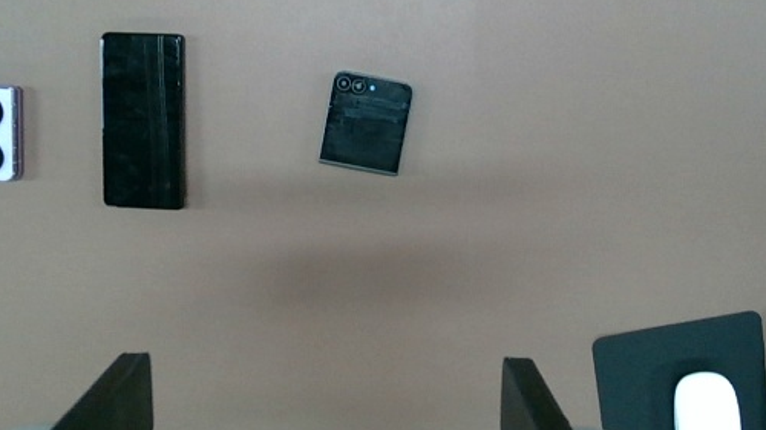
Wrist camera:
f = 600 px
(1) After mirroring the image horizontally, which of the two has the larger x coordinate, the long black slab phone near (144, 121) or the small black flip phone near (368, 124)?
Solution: The long black slab phone
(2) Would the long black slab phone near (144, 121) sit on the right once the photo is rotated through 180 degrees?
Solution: Yes
